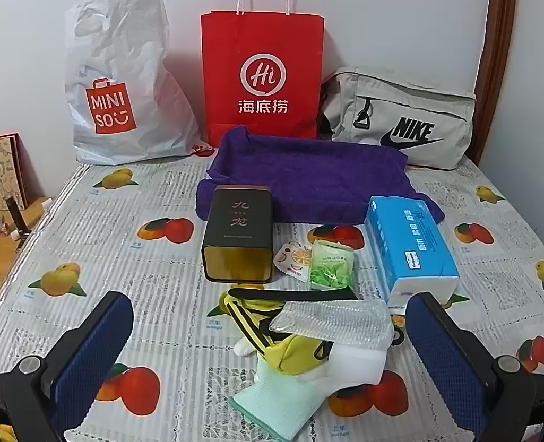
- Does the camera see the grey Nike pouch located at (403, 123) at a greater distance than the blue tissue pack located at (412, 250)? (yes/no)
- Yes
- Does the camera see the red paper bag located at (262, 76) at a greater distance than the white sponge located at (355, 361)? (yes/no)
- Yes
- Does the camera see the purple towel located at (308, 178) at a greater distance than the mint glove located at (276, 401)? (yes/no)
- Yes
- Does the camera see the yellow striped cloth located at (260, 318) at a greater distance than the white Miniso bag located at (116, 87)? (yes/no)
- No
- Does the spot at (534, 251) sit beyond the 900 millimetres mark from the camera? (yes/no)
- No
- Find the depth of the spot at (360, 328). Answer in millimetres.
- Around 276 millimetres
